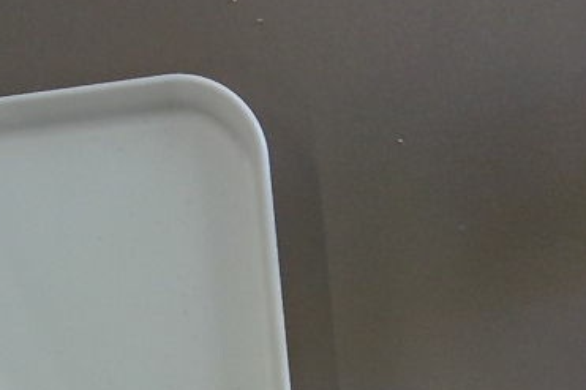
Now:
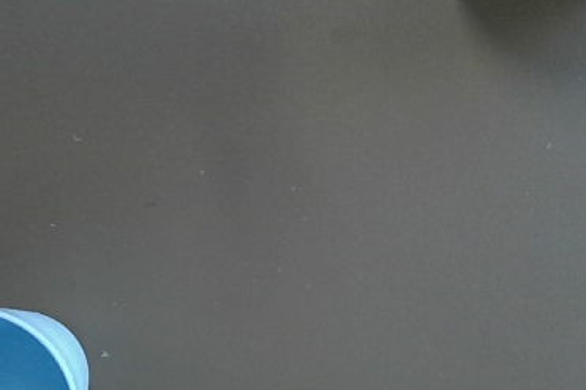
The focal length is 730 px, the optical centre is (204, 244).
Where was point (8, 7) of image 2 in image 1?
out of view
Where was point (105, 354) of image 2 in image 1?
out of view
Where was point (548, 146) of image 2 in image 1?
out of view
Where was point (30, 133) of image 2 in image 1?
out of view
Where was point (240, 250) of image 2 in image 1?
out of view
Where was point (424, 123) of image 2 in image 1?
out of view
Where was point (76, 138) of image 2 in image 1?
out of view
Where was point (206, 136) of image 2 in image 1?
out of view
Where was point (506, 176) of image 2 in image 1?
out of view
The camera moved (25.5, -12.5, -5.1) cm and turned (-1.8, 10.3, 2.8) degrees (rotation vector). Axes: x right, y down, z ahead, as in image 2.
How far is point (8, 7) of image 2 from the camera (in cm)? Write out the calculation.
In image 1: out of view, so can't triangulate
Depth ≈ 32.4 cm
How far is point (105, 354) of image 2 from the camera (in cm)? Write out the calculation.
In image 1: out of view, so can't triangulate
Depth ≈ 32.3 cm
